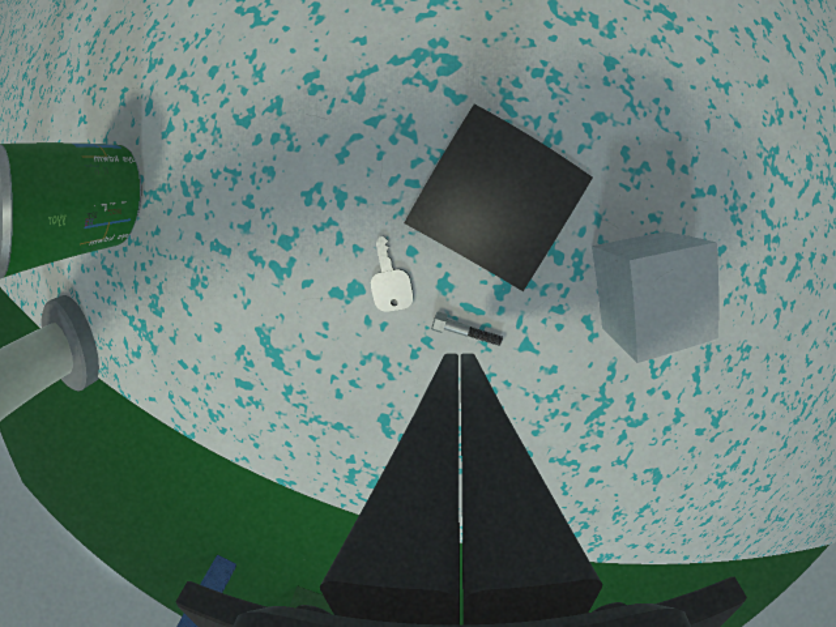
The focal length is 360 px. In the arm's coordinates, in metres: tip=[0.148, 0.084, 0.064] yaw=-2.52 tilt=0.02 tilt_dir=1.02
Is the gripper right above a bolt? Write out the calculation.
Bolt: pixel (464, 329)
Going straight down, the gripper lands at: (460, 328)
Gap right in the picture ≈ 0.003 m
Gap up in the picture ≈ -0.001 m
Picture right, in the arm's axes = (cos(yaw), sin(yaw)) = (cos(-2.52), sin(-2.52)) = (-0.813, -0.582)
Picture up, in the arm's axes = (-sin(yaw), cos(yaw)) = (0.582, -0.813)
Move = gap right * picture right + gap up * picture up = 0.003 * (-0.813, -0.582) + (-0.001) * (0.582, -0.813) = (-0.003, -0.001) m
Goal = tip + move = (0.148, 0.084) + (-0.003, -0.001) = (0.145, 0.083) m
Length of the move = sqrt((-0.003)^2 + (-0.001)^2) = 0.003 m
Lined up (within 0.02 m)? 0.003 < 0.02, so yes
